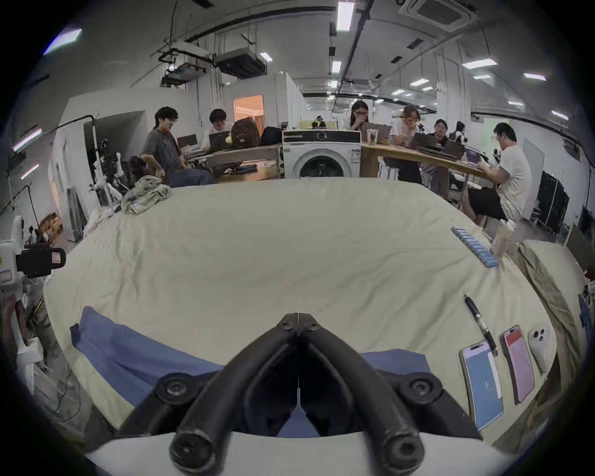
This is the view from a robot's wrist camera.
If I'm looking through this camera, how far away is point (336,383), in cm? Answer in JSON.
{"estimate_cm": 5.2}
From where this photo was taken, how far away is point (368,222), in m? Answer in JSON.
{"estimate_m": 0.489}
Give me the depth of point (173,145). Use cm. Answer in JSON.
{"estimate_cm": 128.3}
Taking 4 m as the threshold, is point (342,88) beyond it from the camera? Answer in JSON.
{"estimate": true}
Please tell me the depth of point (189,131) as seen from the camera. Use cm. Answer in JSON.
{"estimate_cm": 431.7}
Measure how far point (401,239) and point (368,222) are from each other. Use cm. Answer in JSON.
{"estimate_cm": 11.5}
